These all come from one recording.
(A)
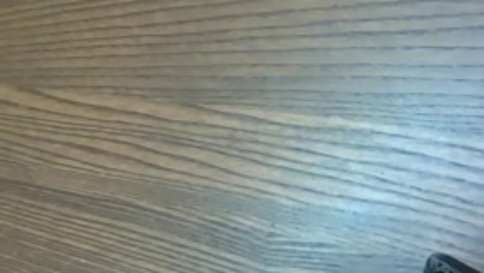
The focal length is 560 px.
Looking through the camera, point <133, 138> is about 38.6 centimeters away.
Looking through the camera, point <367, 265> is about 33.2 centimeters away.
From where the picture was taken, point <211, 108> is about 37.1 centimeters away.
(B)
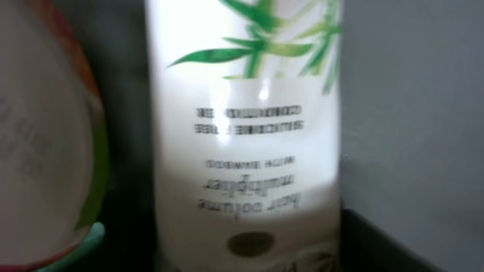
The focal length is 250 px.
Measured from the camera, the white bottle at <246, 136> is 6.8 centimeters away.
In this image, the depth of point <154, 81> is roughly 7.3 centimeters.
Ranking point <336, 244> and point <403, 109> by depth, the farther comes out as point <403, 109>.
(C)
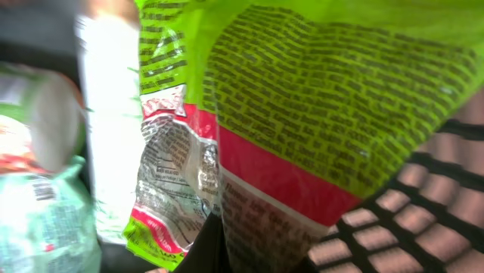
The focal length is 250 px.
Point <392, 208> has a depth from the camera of 18.0 centimeters.
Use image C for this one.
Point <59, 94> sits 17.4 centimeters from the camera.
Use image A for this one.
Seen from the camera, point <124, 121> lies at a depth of 38.9 centimeters.
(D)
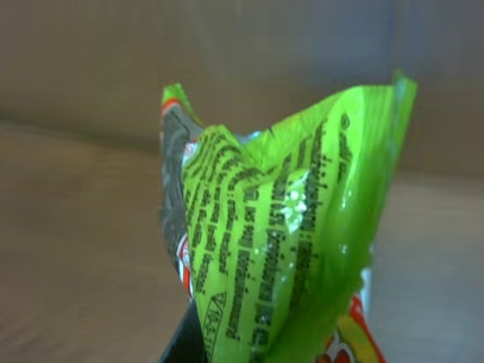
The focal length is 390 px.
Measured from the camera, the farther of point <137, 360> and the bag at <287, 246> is point <137, 360>.
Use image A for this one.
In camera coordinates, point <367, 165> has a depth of 33.9 centimeters.
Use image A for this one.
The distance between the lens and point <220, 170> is 36.4 centimeters.
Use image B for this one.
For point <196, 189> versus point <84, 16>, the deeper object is point <84, 16>.
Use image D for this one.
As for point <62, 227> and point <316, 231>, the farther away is point <62, 227>.
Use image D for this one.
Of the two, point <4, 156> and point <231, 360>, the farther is point <4, 156>.
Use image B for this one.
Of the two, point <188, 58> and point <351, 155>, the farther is point <351, 155>.
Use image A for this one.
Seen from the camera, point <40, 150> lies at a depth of 40.8 centimeters.
